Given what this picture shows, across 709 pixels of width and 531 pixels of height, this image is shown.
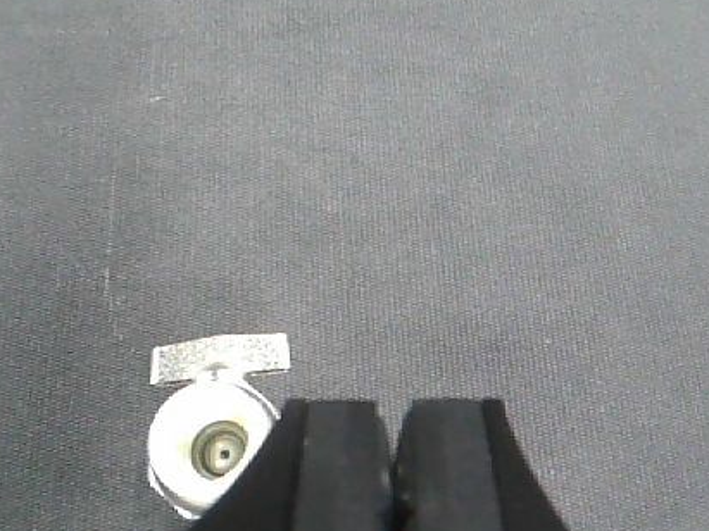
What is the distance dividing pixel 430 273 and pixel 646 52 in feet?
0.546

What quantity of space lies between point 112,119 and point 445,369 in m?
0.187

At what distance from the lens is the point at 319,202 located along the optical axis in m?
0.377

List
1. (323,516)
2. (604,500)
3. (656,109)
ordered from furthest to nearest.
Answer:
(656,109)
(604,500)
(323,516)

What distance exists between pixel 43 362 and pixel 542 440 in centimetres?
19.9

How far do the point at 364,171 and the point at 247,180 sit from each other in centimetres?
5.3

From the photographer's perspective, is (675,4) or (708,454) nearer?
(708,454)

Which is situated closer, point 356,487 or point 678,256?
point 356,487

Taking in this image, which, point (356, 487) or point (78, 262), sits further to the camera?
point (78, 262)

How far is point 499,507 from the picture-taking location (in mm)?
89

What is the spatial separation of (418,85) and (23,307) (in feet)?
0.659

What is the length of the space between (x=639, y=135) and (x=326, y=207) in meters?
0.153

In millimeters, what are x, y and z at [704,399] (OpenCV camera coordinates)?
(144, 55, 352)

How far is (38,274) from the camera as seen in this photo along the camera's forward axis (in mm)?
357

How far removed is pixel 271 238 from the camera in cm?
36.9

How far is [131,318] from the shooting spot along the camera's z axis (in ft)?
1.155

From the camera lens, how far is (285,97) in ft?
1.302

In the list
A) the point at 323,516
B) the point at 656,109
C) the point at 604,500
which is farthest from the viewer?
the point at 656,109

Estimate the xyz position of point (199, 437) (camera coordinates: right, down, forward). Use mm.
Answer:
(-52, 58, 293)

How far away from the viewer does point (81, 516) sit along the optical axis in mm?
319

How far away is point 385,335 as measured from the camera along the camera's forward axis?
1.162 feet

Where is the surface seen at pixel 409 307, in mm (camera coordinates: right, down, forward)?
(23, 18, 360)

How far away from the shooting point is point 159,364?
1.135 ft
